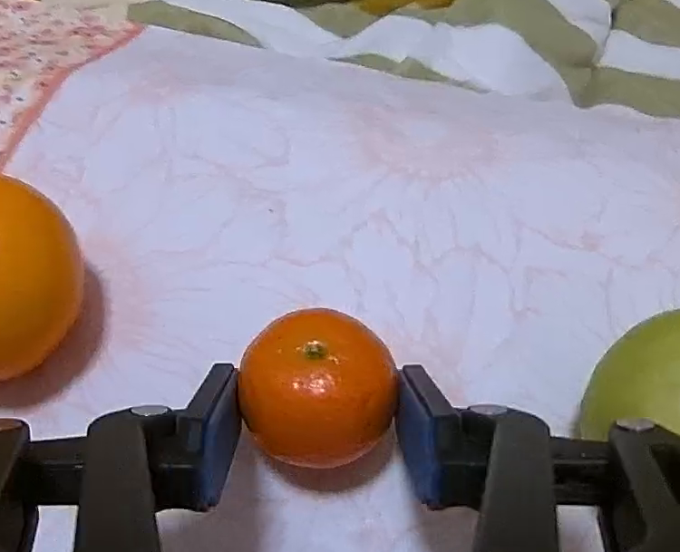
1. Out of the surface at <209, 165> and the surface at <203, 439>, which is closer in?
The surface at <203, 439>, by the look of it.
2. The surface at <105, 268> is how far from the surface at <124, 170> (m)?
Roughly 0.041 m.
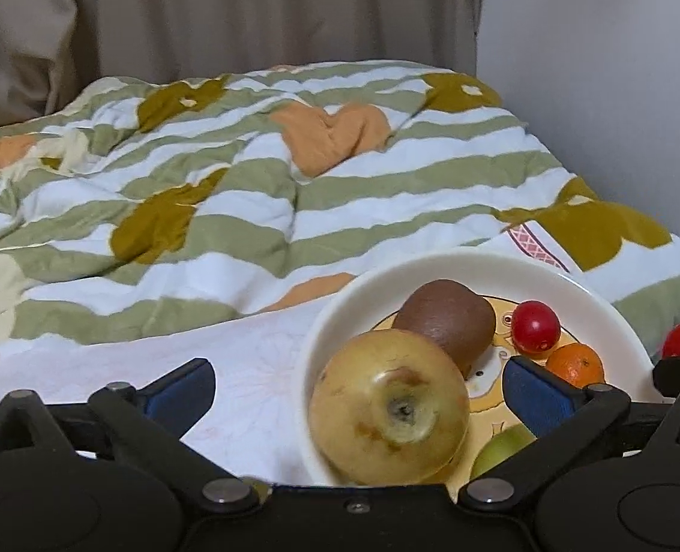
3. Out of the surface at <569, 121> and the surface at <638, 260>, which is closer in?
The surface at <638, 260>, by the look of it.
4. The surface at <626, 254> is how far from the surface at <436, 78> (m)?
Roughly 0.715 m.
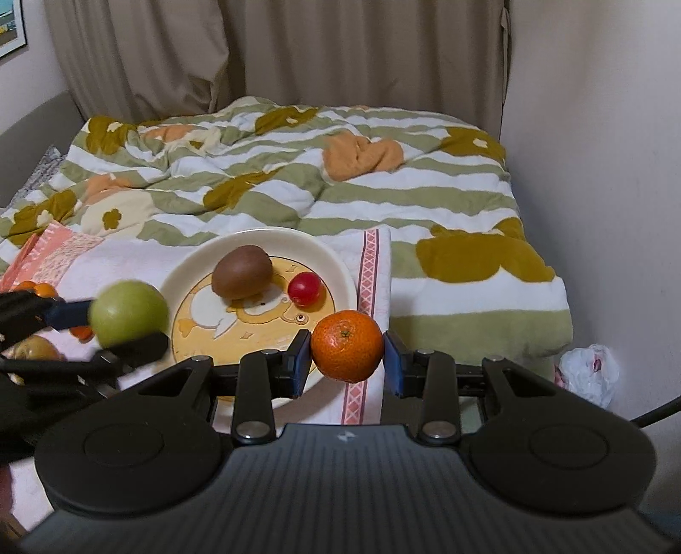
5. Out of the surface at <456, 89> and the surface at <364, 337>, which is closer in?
The surface at <364, 337>, by the look of it.
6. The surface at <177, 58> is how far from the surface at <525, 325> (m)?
Roughly 1.518 m.
